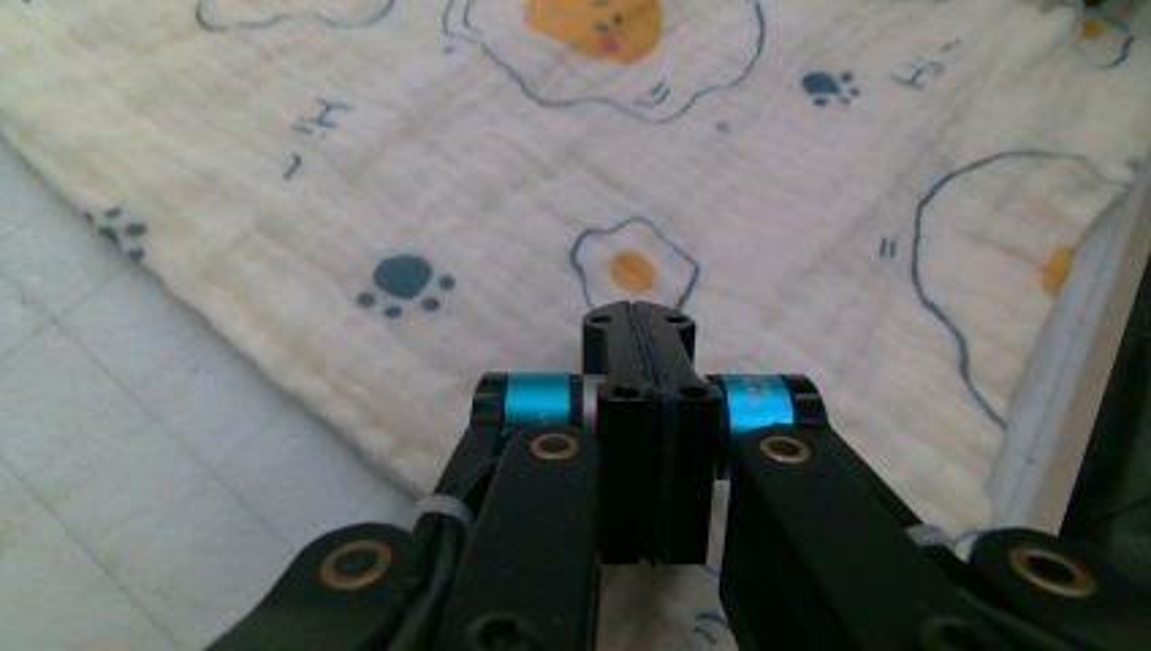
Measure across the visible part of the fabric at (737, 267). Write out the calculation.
Actual size ≈ 21.2 cm
Edge pixels: (147, 267), (1070, 267)
Size in the image = 1070 - 147 = 923 px
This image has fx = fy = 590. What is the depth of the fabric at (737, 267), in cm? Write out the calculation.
Depth = focal length × actual size / size in the image = 590 × 21.2 / 923 = 13.6 cm
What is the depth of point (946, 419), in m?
0.122
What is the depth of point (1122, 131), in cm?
16.6
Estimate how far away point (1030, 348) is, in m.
0.132
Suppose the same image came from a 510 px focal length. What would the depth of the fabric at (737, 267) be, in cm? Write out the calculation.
Depth = focal length × actual size / size in the image = 510 × 21.2 / 923 = 11.7 cm
